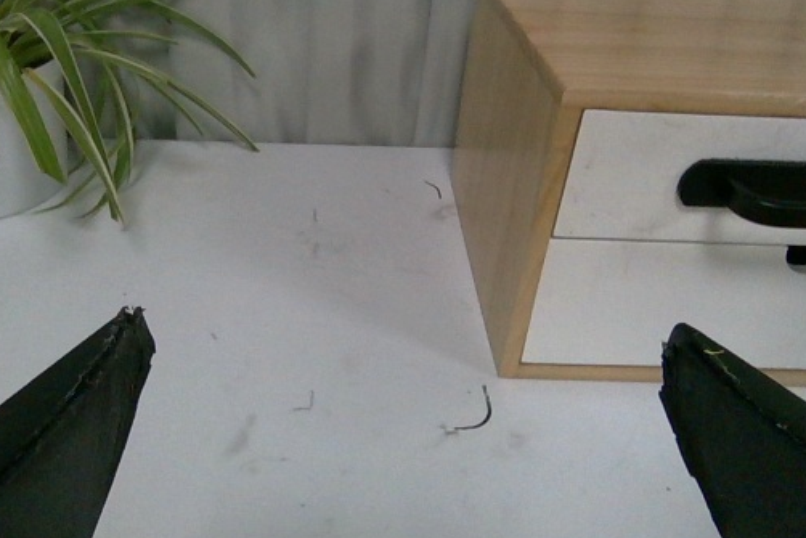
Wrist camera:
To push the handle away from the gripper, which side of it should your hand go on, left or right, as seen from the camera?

Left

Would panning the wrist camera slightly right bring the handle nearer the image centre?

Yes

